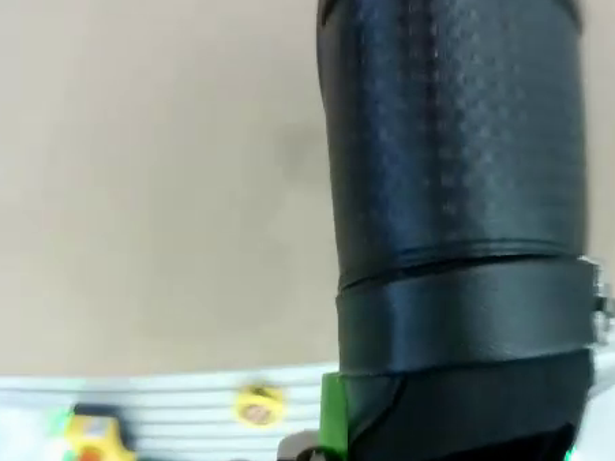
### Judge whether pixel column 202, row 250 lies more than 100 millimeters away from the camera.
Yes.

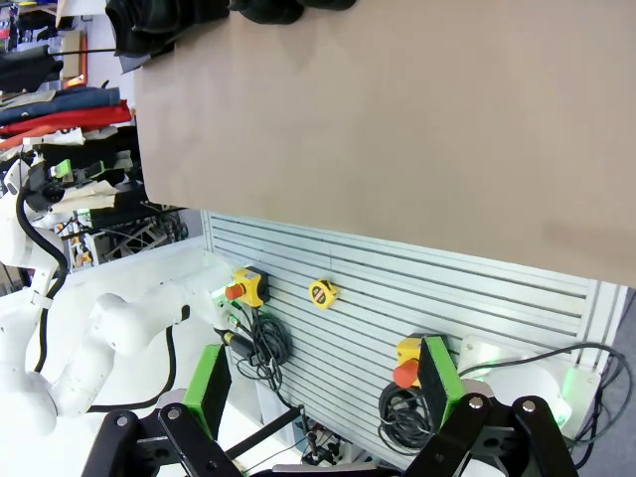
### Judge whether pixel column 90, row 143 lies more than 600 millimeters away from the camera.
Yes.

